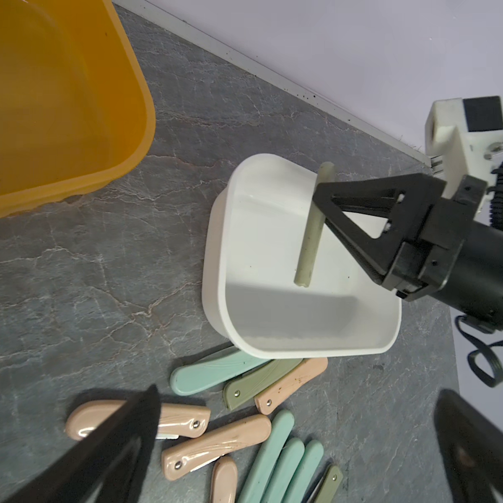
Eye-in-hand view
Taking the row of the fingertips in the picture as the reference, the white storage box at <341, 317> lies above it.
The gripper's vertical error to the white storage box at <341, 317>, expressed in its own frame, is 15.8 cm down.
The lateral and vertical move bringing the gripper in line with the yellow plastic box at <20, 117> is 18.6 cm left and 7.5 cm up.
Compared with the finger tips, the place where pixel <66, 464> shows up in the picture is lower.
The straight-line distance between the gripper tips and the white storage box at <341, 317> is 29.1 cm.
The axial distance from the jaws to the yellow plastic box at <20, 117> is 15.1 cm.
